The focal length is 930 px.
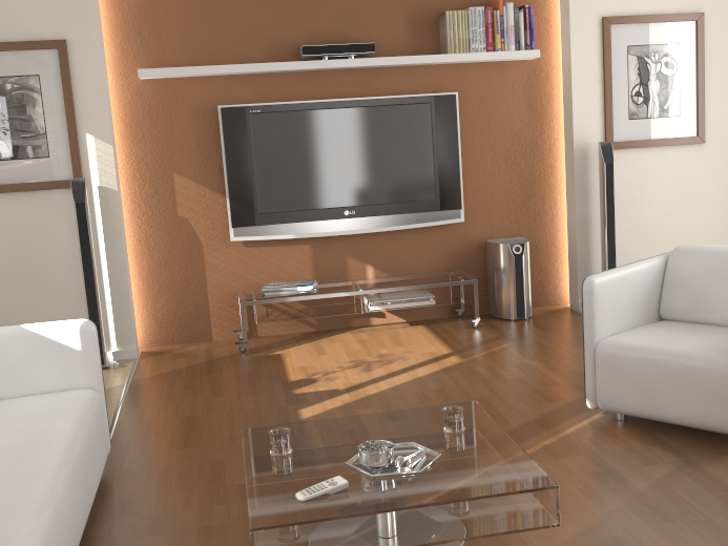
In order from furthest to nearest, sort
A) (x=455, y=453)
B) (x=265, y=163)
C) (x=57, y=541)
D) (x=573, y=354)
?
(x=265, y=163) > (x=573, y=354) > (x=455, y=453) > (x=57, y=541)

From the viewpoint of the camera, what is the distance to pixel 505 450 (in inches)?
119

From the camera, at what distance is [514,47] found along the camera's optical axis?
619 centimetres

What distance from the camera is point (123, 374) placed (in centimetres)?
563

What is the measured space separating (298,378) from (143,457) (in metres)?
1.28

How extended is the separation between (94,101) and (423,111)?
6.89 ft

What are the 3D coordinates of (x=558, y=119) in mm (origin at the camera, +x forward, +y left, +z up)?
(6497, -1366, 1081)

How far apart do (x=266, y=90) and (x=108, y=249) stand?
1.44m

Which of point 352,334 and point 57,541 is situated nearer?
point 57,541

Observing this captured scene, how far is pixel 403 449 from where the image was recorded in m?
3.10

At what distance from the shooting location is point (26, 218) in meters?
5.81

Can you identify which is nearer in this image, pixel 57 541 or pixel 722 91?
pixel 57 541

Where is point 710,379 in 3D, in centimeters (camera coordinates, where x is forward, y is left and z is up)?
(367, -139, -43)

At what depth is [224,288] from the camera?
20.7 feet

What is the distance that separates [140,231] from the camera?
243 inches

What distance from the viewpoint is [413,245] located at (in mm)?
6468

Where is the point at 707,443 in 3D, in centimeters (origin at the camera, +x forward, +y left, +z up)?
(376, -141, -70)

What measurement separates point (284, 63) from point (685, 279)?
2.93 meters

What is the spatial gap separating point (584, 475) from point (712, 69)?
3.90 meters

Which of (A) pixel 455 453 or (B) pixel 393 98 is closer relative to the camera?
(A) pixel 455 453

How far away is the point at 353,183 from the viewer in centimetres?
625

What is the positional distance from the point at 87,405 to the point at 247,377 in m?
1.74

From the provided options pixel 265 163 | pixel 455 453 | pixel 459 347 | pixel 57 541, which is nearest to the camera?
pixel 57 541
